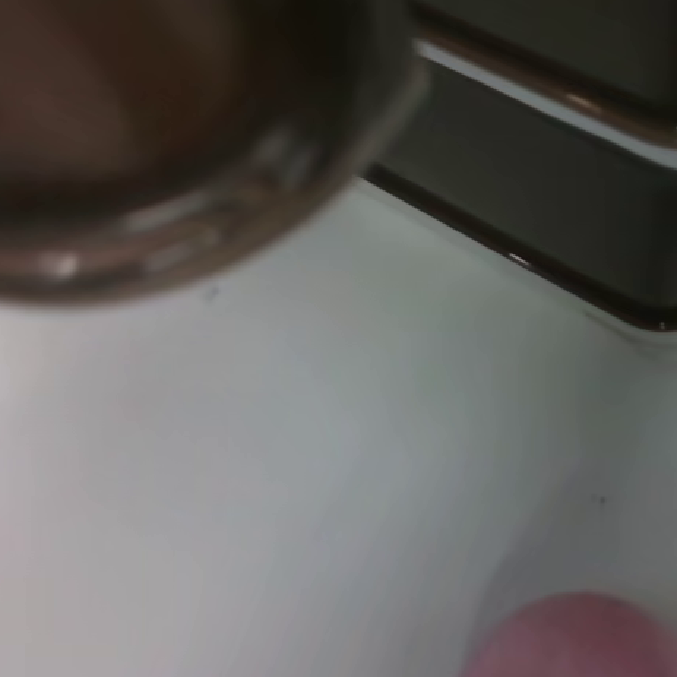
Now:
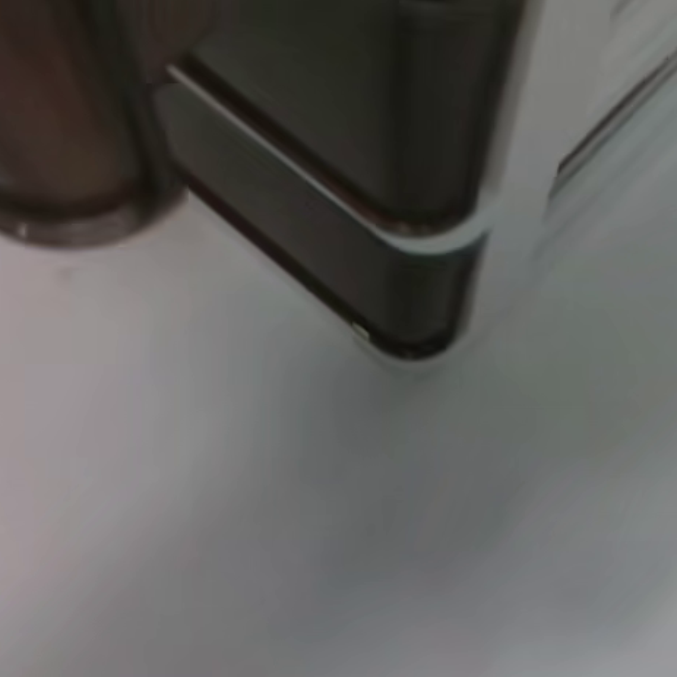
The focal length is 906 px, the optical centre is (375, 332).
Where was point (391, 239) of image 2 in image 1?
[664, 157]
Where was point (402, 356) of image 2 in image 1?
[659, 327]
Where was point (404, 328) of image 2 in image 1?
[666, 288]
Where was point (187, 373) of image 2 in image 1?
[382, 389]
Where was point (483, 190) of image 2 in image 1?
out of view
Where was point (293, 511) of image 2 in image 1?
[547, 547]
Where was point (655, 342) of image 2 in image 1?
out of view
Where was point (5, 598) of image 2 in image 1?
out of view
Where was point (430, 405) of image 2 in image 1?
out of view
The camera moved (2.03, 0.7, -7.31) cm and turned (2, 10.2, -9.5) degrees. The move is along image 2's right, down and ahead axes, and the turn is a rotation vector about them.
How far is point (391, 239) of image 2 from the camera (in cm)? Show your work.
In image 1: (664, 157)
Lens distortion: small
Without the rotation = (664, 157) rotated by (-2, -10.2, 9.5) degrees = (515, 231)
Shift in x = 515 - 391 = 124 px
Pixels from centre = 515 - 375 = 140 px
Depth = (focal length · move right - pixels from centre · move ahead) / shift = (906 · 2.03 - 140 · (-7.31)) / 124 = (1839.18 - (-1023.4)) / 124 = 2862.58 / 124 = 23.1 cm
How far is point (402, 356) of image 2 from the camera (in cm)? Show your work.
In image 1: (659, 327)
Lens distortion: small
Without the rotation = (659, 327) rotated by (-2, -10.2, 9.5) degrees = (485, 390)
Shift in x = 485 - 402 = 83 px
Pixels from centre = 485 - 375 = 110 px
Depth = (focal length · move right - pixels from centre · move ahead) / shift = (906 · 2.03 - 110 · (-7.31)) / 83 = (1839.18 - (-804.1)) / 83 = 2643.28 / 83 = 31.8 cm
